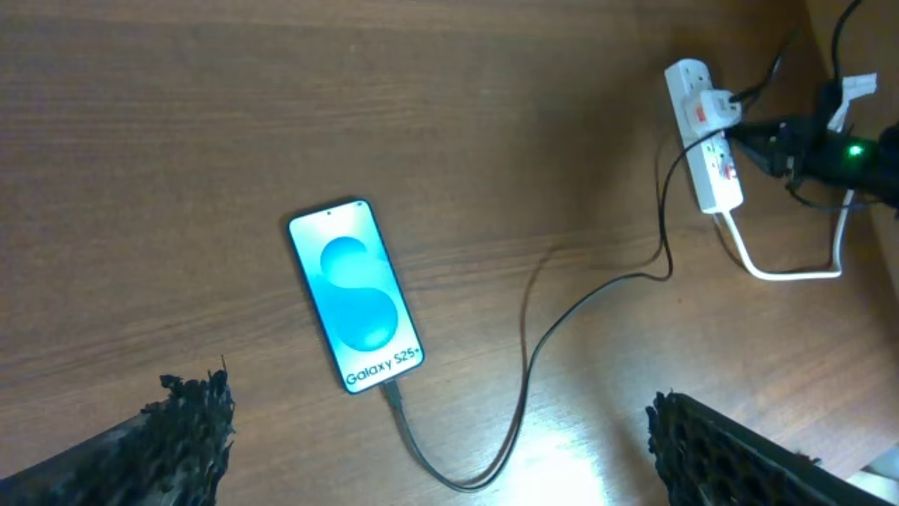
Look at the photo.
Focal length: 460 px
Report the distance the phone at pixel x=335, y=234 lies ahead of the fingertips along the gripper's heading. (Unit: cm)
29.4
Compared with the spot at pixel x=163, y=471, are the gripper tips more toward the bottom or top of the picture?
top
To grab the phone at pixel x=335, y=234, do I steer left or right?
left
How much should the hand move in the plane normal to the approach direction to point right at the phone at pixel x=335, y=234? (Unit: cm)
10.0 left; 8.7 down
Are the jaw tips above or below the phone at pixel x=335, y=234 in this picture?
below
